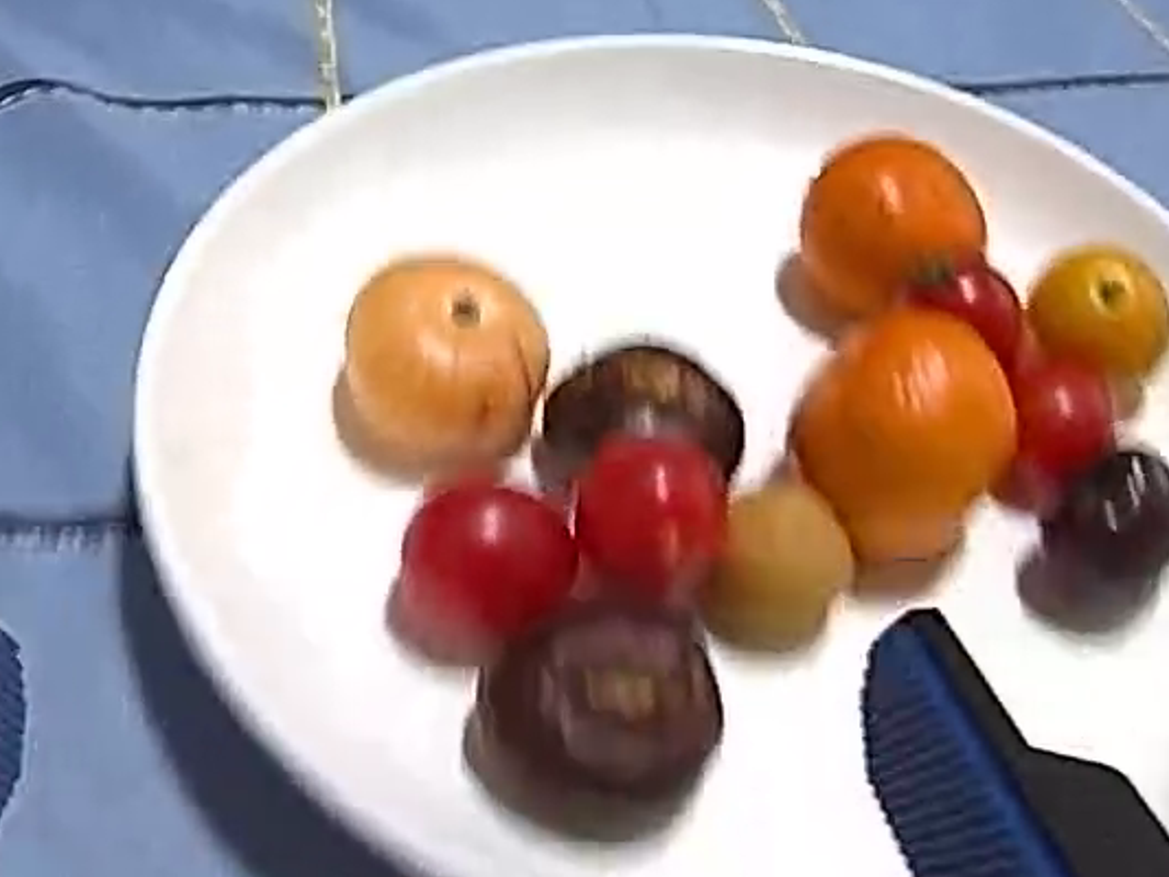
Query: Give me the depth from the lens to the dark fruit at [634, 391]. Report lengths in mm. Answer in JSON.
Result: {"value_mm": 264}
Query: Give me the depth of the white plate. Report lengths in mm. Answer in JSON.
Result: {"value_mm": 344}
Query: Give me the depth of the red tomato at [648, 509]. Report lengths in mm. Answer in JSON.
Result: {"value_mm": 227}
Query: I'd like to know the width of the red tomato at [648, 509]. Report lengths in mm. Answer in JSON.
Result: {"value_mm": 27}
